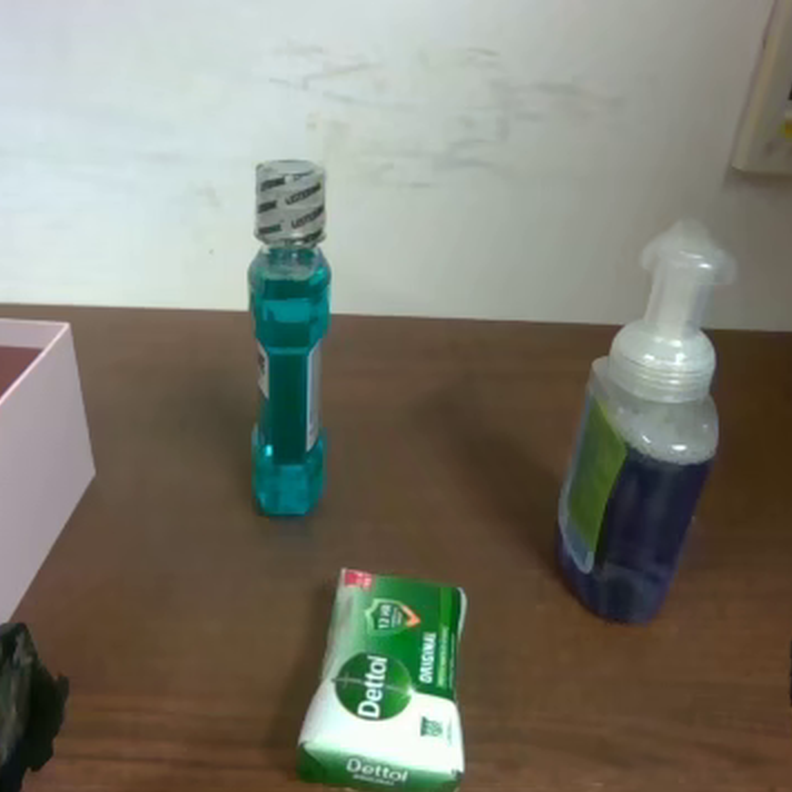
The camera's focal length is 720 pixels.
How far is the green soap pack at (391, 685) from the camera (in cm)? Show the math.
Real size ≈ 4.8 cm
Endpoints: (323, 674), (455, 696)
Size in pixels = √((455 - 323)² + (696 - 674)²) = 134 px
Distance = focal length · real size / size in pixels = 720 · 4.8 / 134 = 25.8 cm
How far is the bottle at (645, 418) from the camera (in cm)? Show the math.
Real size ≈ 5.5 cm
Endpoints: (585, 404), (717, 436)
Size in pixels = √((717 - 585)² + (436 - 404)²) = 136 px
Distance = focal length · real size / size in pixels = 720 · 5.5 / 136 = 29.1 cm
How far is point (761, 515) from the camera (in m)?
0.42
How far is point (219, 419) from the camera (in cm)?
46.8
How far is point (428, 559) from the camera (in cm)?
36.5
